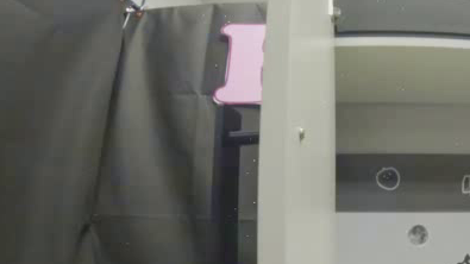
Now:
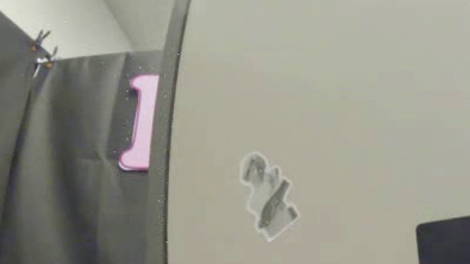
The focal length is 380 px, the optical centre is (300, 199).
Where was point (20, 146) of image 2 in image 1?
[119, 86]
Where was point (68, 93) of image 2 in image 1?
[160, 38]
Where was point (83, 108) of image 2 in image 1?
[177, 51]
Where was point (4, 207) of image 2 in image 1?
[104, 139]
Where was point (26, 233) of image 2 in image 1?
[126, 161]
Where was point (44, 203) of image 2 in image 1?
[143, 135]
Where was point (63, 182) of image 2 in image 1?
[162, 116]
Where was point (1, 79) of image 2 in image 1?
[96, 26]
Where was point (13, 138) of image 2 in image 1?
[111, 79]
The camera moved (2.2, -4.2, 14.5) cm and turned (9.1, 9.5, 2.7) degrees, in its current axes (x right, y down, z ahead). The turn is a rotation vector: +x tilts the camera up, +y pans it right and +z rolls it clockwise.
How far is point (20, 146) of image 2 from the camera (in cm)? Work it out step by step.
Same point in image 1: (119, 86)
Lens distortion: too large to triangulate
Depth: about 82.0 cm
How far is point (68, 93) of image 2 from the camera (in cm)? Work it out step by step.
Same point in image 1: (160, 38)
Lens distortion: too large to triangulate
Depth: about 89.0 cm
